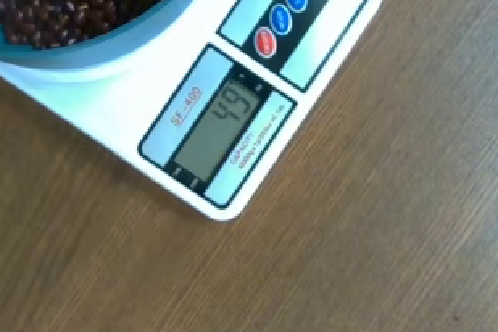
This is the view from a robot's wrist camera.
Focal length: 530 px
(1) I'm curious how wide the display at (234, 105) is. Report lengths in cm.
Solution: 2.0 cm
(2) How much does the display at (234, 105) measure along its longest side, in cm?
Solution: 5.2 cm
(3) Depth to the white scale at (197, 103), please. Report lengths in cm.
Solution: 27.0 cm
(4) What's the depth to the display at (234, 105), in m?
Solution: 0.270 m
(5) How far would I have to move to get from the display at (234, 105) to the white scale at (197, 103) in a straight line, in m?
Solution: 0.019 m
